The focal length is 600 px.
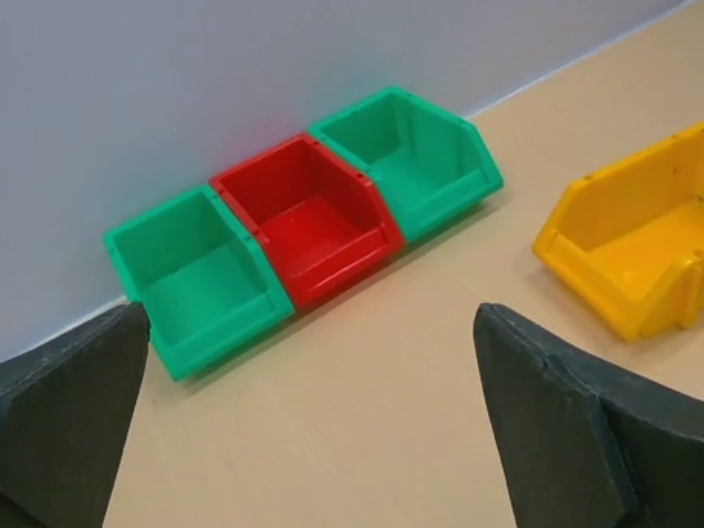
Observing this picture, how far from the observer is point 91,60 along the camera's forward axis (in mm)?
510

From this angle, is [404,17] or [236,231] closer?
[236,231]

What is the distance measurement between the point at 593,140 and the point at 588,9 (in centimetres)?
21.8

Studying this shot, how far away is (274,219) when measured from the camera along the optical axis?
2.208ft

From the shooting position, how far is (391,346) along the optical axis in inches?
20.26

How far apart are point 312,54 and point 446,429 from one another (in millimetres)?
392

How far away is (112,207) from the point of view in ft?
1.937

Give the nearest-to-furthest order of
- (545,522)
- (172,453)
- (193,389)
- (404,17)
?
(545,522)
(172,453)
(193,389)
(404,17)

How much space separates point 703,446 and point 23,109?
1.859ft

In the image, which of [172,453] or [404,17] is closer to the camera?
[172,453]

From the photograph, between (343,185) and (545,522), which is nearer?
(545,522)

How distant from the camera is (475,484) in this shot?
16.26 inches

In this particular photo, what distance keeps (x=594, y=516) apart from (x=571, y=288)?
455 millimetres

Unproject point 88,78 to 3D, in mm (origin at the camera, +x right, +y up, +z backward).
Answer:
(-234, 164, -517)

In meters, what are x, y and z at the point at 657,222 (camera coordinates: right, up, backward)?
(0.274, 0.037, -0.542)

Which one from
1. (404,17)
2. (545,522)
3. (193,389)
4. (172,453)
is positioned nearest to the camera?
(545,522)

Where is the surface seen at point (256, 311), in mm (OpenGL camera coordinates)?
(-84, -41, -523)

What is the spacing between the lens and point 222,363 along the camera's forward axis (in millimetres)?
542

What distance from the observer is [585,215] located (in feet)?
1.668

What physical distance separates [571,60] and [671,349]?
478mm

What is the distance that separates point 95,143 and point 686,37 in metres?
0.727

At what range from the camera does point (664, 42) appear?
30.52 inches

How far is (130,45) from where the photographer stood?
520 mm
